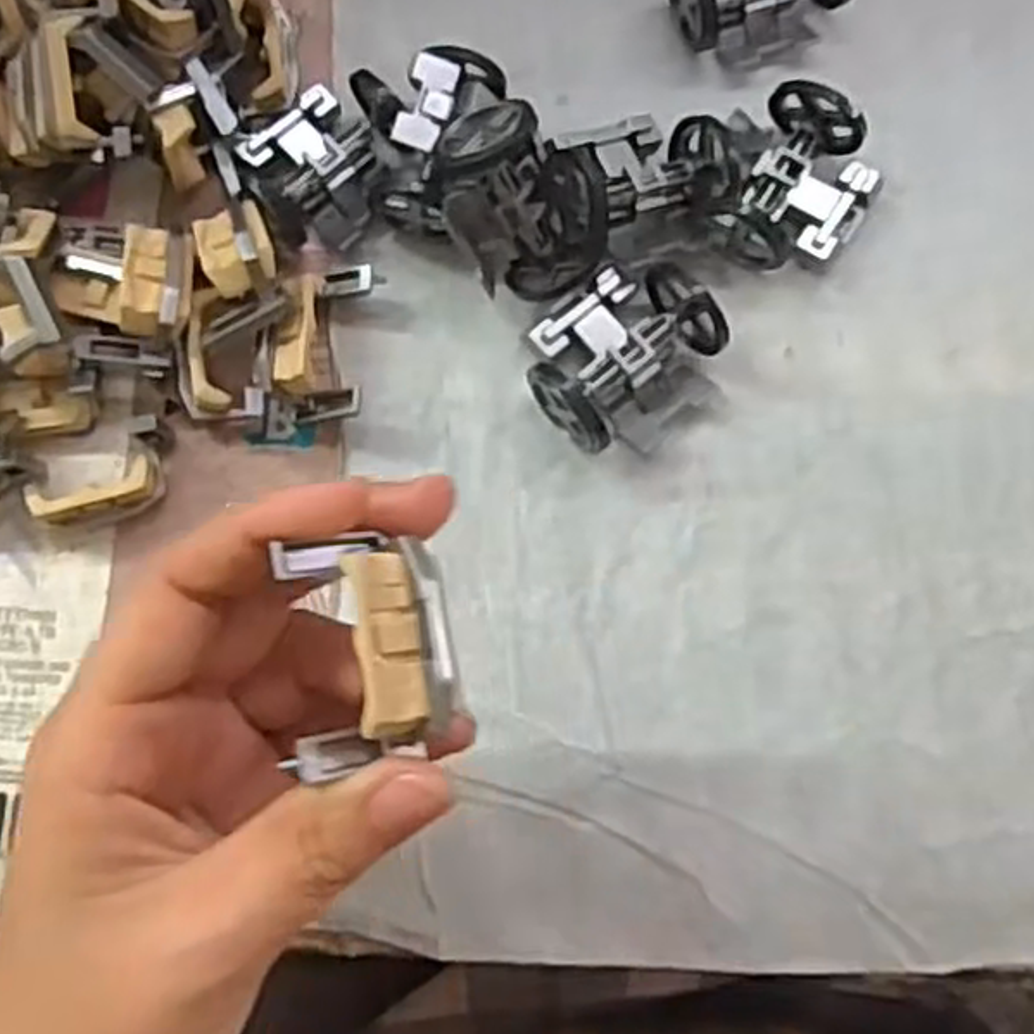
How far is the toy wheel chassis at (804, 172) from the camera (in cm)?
32.6
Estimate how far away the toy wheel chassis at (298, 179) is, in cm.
33.3
